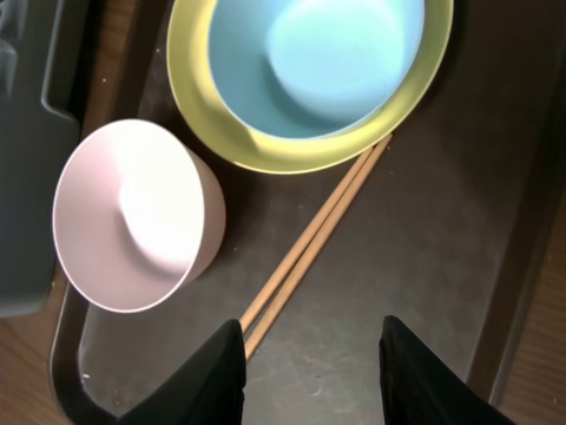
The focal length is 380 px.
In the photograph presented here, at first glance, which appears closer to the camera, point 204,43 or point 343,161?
point 343,161

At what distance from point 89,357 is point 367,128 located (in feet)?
0.90

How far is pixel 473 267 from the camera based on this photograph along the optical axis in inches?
8.22

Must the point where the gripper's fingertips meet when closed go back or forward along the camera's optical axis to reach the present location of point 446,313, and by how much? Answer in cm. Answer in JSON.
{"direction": "forward", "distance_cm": 11.8}

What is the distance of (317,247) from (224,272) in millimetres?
70

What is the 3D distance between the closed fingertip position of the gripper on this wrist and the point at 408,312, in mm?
146

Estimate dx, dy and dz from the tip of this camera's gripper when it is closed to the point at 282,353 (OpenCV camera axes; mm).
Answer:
(-5, 57, 154)

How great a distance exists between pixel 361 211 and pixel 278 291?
0.07 metres

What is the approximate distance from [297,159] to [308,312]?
97 millimetres

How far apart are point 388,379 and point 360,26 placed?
8.42 inches

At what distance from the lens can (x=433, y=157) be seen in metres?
0.22

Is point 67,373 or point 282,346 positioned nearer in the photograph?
point 282,346

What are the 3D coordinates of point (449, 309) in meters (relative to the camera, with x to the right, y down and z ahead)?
(0.095, 0.056, 0.213)

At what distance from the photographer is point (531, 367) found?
197mm

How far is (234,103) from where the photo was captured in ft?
0.72

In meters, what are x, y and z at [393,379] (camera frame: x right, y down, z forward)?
(0.023, 0.035, 0.078)

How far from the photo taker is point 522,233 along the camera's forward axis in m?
0.20

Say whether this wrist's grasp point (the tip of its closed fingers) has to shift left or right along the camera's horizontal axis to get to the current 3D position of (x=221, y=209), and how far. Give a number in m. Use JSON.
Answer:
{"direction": "left", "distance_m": 0.045}

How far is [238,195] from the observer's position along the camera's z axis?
26.5 cm

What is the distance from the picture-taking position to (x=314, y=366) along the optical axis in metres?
0.24

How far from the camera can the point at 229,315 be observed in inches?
10.41

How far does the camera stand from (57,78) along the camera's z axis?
30.0cm

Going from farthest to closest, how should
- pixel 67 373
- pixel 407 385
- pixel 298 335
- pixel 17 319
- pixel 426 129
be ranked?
pixel 17 319, pixel 67 373, pixel 298 335, pixel 426 129, pixel 407 385

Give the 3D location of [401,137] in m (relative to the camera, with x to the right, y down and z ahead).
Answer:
(0.072, -0.045, 0.227)

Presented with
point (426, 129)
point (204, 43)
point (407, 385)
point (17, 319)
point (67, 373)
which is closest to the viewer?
point (407, 385)

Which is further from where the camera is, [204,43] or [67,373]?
[67,373]

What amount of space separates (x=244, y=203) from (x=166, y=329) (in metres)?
0.11
